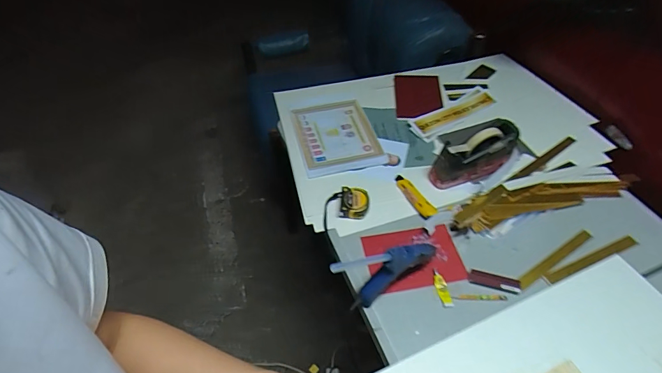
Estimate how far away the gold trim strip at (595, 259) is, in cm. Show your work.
Edge pixels: (547, 280), (634, 239)
Physical span parallel to the image plane: about 19.5 cm
Apparent span = sqrt((634 - 547)^2 + (280 - 239)^2) = 96 px
Focal length: about 370 px
Distance from the camera = focal length * physical span / apparent span = 370 * 19.5 / 96 = 75.2 cm
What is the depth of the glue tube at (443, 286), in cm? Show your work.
Edge pixels: (434, 269), (449, 307)
Physical span parallel to the image plane: about 7.8 cm
Apparent span = sqrt((449 - 434)^2 + (307 - 269)^2) = 41 px
Distance from the camera = focal length * physical span / apparent span = 370 * 7.8 / 41 = 70.4 cm
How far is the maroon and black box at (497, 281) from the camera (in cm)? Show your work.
Edge pixels: (467, 275), (521, 288)
Physical span parallel to the image plane: about 10.8 cm
Apparent span = sqrt((521 - 467)^2 + (288 - 275)^2) = 56 px
Distance from the camera = focal length * physical span / apparent span = 370 * 10.8 / 56 = 71.4 cm
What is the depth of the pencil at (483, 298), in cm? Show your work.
Edge pixels: (453, 297), (507, 297)
Physical span parallel to the image plane: about 10.3 cm
Apparent span = 507 - 453 = 54 px
Distance from the camera = focal length * physical span / apparent span = 370 * 10.3 / 54 = 70.6 cm
